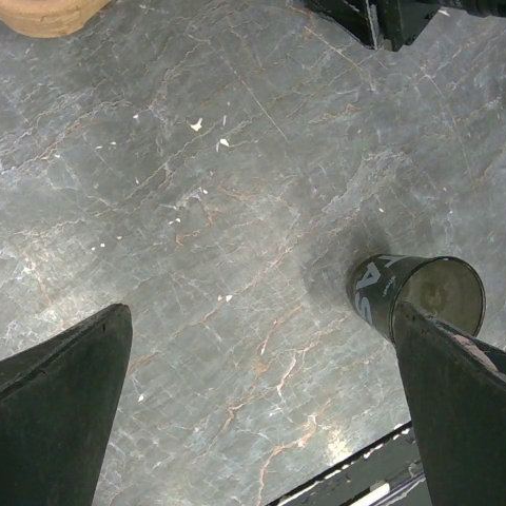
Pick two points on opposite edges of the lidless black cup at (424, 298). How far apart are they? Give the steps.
True span ≈ 10.9 cm
Opposite edges: (350, 298), (484, 298)
Span in pixels = 484 - 350 = 134 px
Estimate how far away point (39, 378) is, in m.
0.089
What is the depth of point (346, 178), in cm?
40.7
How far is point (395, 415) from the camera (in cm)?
47.0
